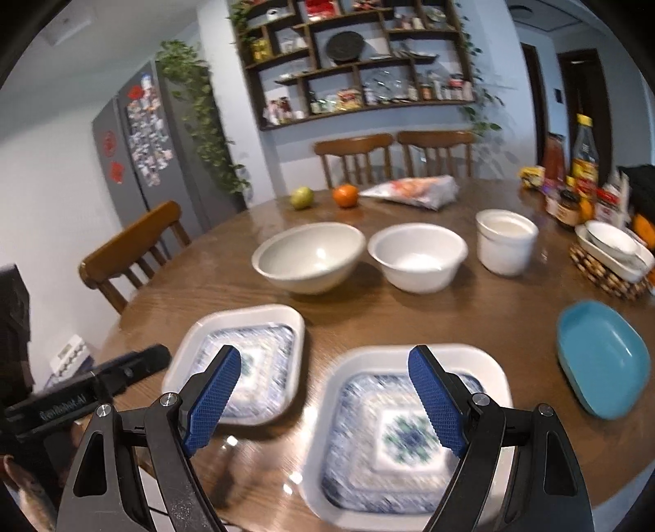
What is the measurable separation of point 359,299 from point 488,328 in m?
0.150

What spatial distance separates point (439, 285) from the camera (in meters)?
0.261

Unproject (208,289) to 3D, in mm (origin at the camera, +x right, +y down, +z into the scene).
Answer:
(-196, 17, 391)

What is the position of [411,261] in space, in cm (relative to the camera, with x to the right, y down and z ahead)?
(11.5, -2.5, 32.4)

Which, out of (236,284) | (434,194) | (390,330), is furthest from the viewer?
(434,194)

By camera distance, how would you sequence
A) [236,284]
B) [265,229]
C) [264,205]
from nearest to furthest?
1. [236,284]
2. [265,229]
3. [264,205]

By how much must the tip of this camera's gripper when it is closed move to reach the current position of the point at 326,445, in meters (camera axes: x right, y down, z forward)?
(-0.001, 0.081, 0.023)

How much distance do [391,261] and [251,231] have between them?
389 mm

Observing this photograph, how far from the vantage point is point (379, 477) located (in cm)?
12.6

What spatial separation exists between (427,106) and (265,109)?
97.0 cm

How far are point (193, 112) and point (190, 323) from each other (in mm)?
1371

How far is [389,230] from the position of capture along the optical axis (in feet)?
1.049

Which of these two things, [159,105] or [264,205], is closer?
[264,205]

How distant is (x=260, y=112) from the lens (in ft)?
4.102

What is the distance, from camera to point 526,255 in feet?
0.778

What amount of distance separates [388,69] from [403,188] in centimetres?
111.6

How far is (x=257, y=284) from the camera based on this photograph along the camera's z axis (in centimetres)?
37.1

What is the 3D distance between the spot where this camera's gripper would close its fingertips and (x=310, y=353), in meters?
0.117

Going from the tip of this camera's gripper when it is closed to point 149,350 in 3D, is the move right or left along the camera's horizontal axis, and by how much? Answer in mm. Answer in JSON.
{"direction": "left", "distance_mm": 119}

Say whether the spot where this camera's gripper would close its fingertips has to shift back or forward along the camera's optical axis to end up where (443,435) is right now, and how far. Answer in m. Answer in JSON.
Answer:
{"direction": "back", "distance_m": 0.058}

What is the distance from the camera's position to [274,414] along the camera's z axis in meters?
0.180

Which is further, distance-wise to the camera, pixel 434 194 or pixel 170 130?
pixel 170 130

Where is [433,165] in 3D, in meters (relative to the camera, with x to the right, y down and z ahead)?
(0.596, -0.631, 1.197)

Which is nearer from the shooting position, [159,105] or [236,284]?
[236,284]

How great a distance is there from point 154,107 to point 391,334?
1482 millimetres

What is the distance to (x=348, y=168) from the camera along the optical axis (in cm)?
132.9

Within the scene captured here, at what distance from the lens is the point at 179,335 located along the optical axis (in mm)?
301
